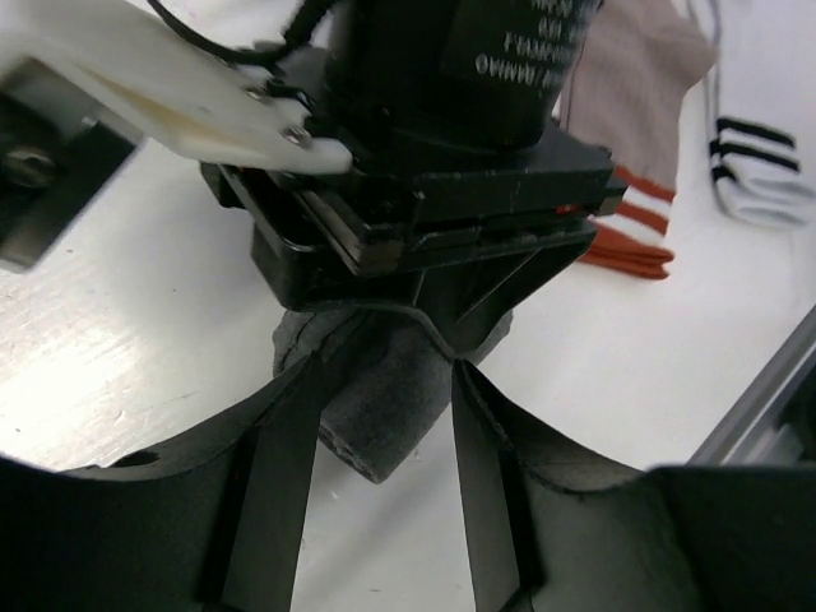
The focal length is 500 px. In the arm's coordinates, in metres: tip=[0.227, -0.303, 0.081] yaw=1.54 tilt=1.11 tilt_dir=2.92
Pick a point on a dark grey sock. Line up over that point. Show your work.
Dark grey sock: at (392, 398)
Going straight down, the gripper lands at: (352, 374)
Gap right in the picture ≈ 0.015 m
Gap up in the picture ≈ -0.009 m
Picture right, in the arm's axes = (cos(yaw), sin(yaw)) = (cos(1.54), sin(1.54)) = (0.031, 1.000)
Picture up, in the arm's axes = (-sin(yaw), cos(yaw)) = (-1.000, 0.031)
Move = gap right × picture right + gap up × picture up = 0.015 × (0.031, 1.000) + (-0.009) × (-1.000, 0.031) = (0.009, 0.015) m
Target = tip + move = (0.227, -0.303) + (0.009, 0.015) = (0.236, -0.288) m
Distance to move = √(0.009² + 0.015²) = 0.017 m
Lined up before the move (within 0.02 m)? 0.017 < 0.02, so yes
